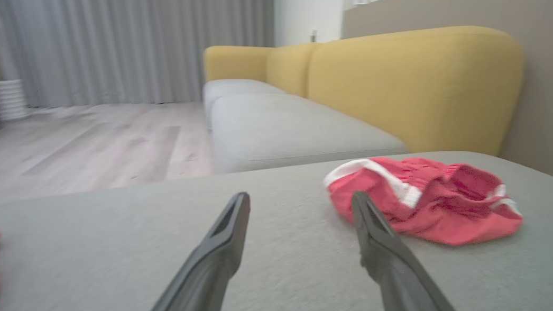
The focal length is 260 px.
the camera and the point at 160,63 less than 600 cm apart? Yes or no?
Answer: yes
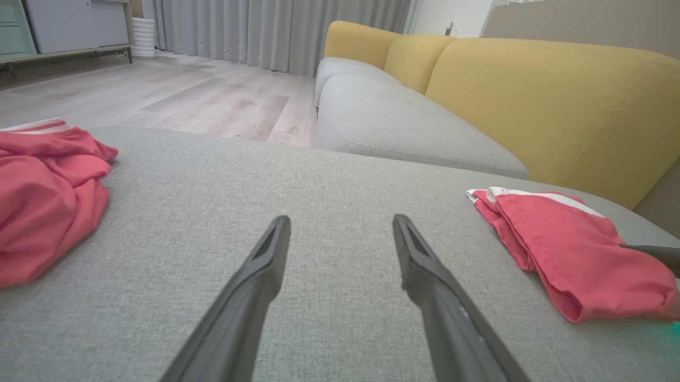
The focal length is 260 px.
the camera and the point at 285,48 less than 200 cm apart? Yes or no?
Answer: no
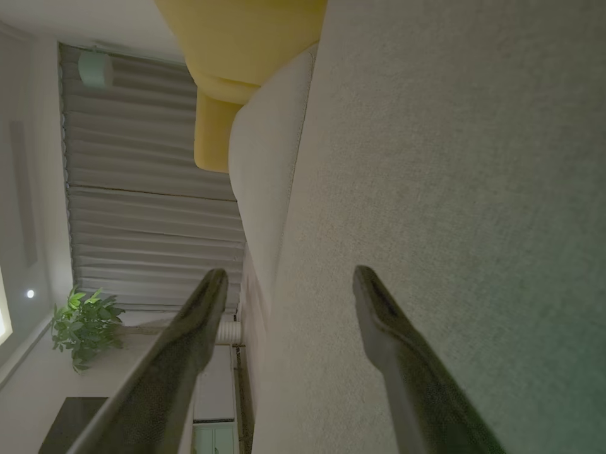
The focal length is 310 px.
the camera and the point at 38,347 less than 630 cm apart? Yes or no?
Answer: yes
